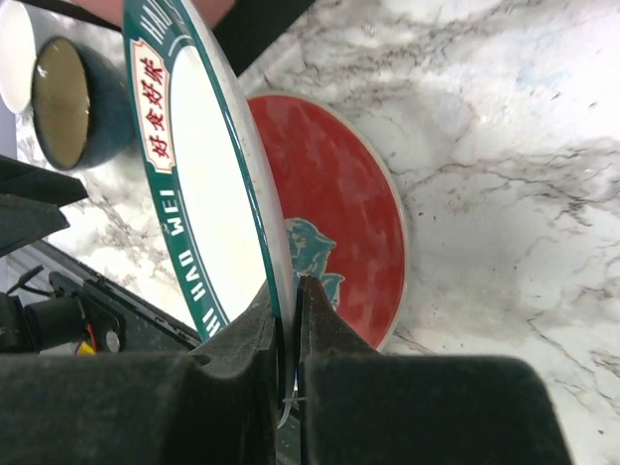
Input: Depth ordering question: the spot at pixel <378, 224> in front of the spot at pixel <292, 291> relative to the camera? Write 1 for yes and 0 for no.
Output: 0
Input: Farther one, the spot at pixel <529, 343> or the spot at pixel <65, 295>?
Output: spot at pixel <65, 295>
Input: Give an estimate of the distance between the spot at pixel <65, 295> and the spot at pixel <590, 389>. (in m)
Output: 0.590
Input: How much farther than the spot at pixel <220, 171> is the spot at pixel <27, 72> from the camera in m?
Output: 0.258
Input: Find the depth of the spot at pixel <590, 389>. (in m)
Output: 0.199
